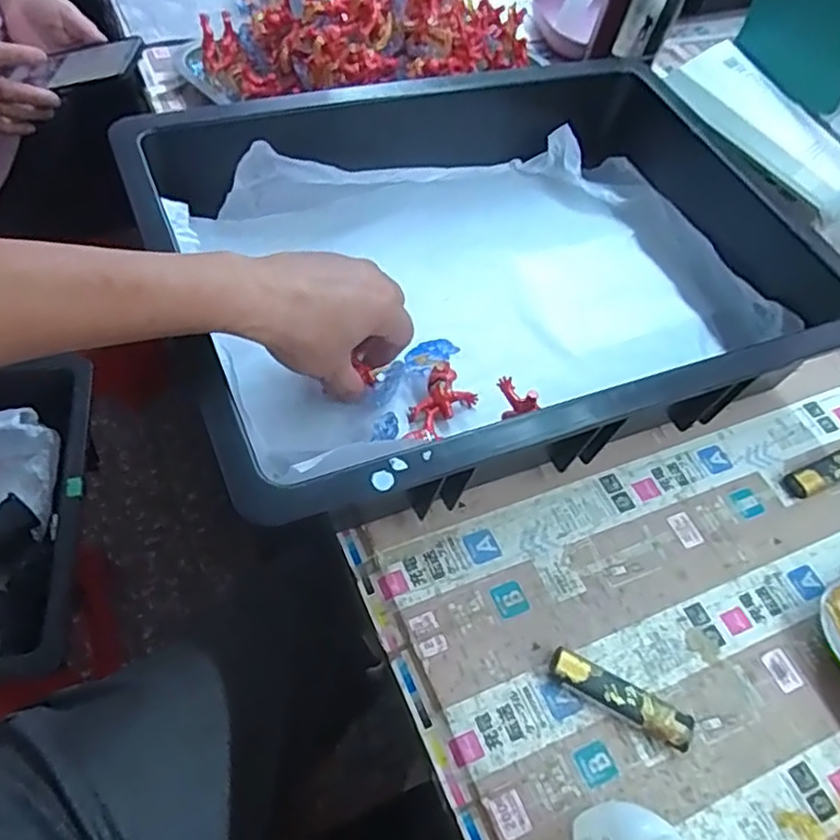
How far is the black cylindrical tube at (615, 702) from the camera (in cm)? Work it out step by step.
Endpoints: (552, 656), (692, 738)
Physical span ~ 9.0 cm
Span in the image = sqrt((692 - 552)**2 + (738 - 656)**2) = 162 px
Focal length ~ 670 px
Distance from the camera = focal length * physical span / span in the image = 670 * 9.0 / 162 = 37.2 cm
